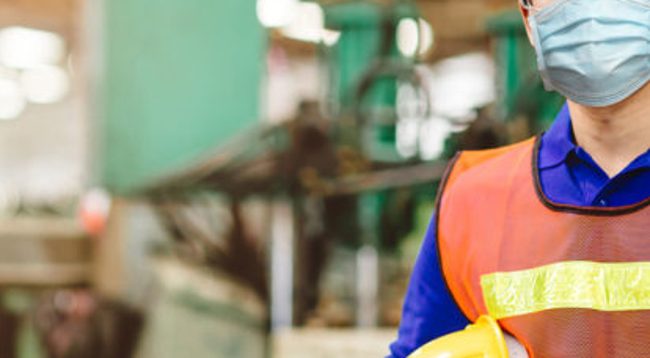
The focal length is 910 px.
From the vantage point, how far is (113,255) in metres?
4.90

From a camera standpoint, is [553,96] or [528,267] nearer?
[528,267]

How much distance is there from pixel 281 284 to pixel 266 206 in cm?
51

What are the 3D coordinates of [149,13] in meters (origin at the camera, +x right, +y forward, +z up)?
(-0.94, 5.02, 0.90)

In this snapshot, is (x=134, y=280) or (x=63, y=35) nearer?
(x=134, y=280)

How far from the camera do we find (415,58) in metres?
4.51

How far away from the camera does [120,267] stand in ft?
15.9

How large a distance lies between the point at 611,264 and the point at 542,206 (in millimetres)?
138

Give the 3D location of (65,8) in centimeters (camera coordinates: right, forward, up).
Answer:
(-402, 1459, 266)

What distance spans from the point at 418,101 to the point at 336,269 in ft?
3.19

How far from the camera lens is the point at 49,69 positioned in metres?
19.3

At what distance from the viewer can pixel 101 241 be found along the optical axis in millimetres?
4998

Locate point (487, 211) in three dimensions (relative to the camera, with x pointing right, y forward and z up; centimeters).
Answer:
(25, 137, -5)

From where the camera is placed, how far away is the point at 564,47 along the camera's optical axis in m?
1.31

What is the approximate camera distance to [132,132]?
16.4 feet

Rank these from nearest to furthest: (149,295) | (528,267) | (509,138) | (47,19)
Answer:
(528,267) → (509,138) → (149,295) → (47,19)

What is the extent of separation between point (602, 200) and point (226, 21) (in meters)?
4.04

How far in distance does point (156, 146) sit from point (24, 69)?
15.3 meters

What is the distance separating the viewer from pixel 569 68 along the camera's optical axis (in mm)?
1308

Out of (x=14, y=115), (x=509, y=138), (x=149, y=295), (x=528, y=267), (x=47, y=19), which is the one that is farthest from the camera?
(x=14, y=115)

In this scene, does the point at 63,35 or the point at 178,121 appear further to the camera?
the point at 63,35

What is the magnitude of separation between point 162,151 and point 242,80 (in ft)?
1.93

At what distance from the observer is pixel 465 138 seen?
3.54 m
